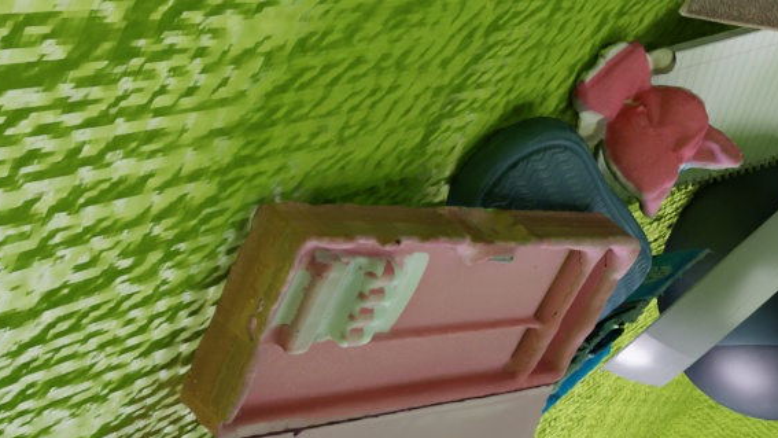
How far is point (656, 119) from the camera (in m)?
0.623
